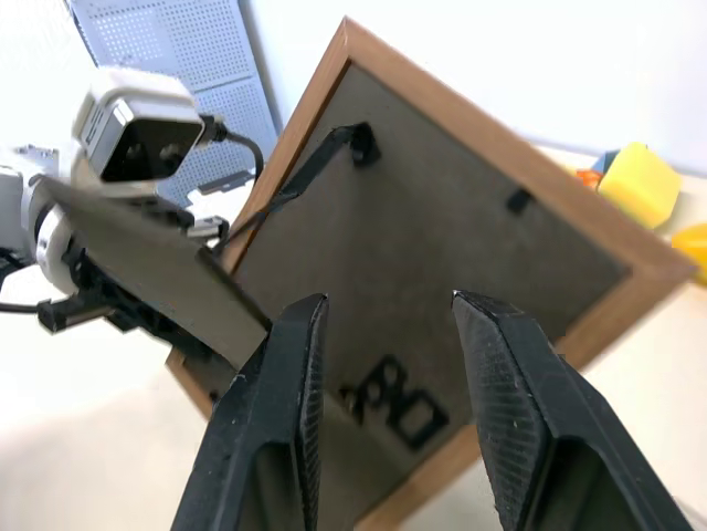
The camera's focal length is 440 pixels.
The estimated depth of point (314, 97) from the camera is 18 centimeters.
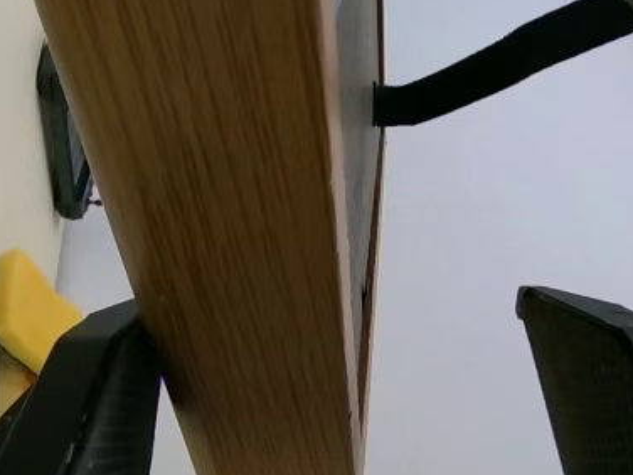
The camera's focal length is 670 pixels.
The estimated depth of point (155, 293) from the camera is 8 centimeters.
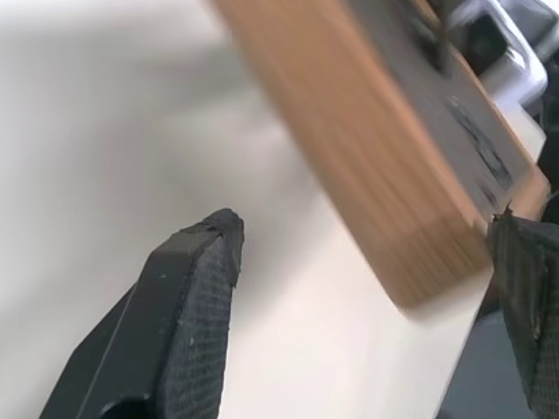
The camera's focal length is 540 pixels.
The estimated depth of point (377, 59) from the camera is 11 centimeters.
